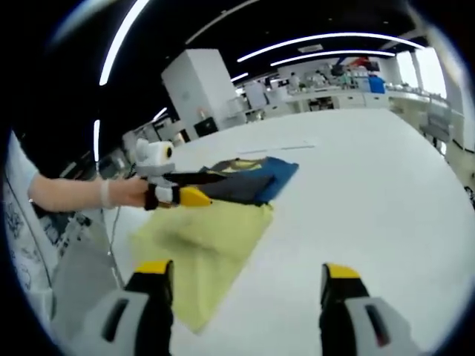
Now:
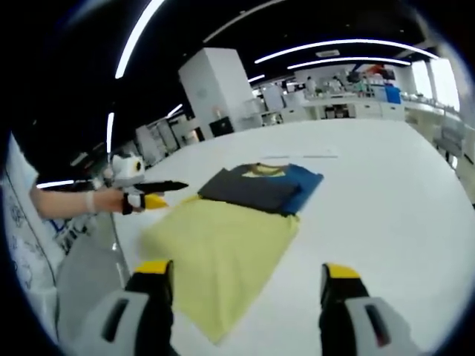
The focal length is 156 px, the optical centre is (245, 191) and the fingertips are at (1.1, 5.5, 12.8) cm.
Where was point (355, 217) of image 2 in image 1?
[330, 203]
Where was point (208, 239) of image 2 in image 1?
[189, 233]
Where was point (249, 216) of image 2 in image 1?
[225, 209]
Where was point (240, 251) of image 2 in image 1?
[217, 242]
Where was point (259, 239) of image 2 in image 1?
[234, 229]
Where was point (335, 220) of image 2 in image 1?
[309, 207]
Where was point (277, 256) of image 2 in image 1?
[252, 245]
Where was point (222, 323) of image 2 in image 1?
[202, 311]
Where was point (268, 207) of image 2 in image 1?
[243, 198]
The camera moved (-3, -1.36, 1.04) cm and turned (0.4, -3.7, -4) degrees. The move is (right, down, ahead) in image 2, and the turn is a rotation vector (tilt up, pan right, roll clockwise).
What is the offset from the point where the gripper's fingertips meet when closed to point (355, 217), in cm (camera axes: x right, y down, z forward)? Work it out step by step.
Match in image 1: (330, 203)
Lens distortion: too large to triangulate
Depth by eye ≈ 21.7 cm
Right of the camera ≈ 18.8 cm
Down from the camera ≈ 4.5 cm
From the fingertips = (right, down, depth) - fingertips = (18.8, 4.5, 21.7) - (1.1, 5.5, 12.8) = (17.7, -1.0, 8.9) cm
Would the fingertips close on that exact spot? no
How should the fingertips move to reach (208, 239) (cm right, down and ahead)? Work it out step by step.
Match in image 1: (189, 233)
Lens distortion: too large to triangulate
Depth by eye ≈ 29.8 cm
Right of the camera ≈ -7.3 cm
Down from the camera ≈ 9.6 cm
From the fingertips = (right, down, depth) - fingertips = (-7.3, 9.6, 29.8) - (1.1, 5.5, 12.8) = (-8.4, 4.1, 17.0) cm
Would the fingertips close on that exact spot? no
